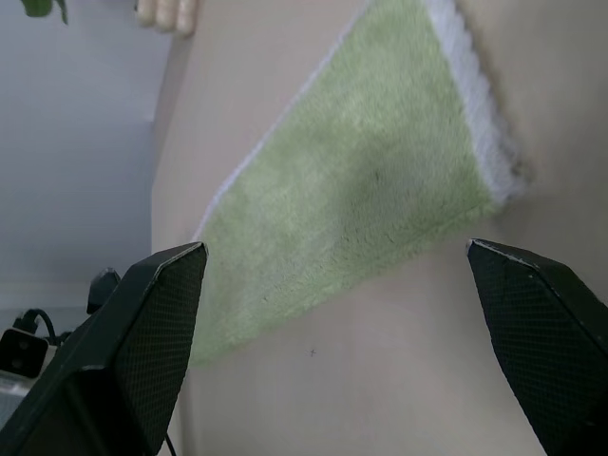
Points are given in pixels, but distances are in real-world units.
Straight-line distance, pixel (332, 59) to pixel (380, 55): 3.8 centimetres.
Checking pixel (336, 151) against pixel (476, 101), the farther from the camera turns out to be pixel (336, 151).
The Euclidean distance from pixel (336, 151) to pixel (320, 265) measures 5.6 centimetres.
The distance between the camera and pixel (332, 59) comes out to 18.1 centimetres.
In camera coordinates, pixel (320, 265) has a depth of 18.8 centimetres.
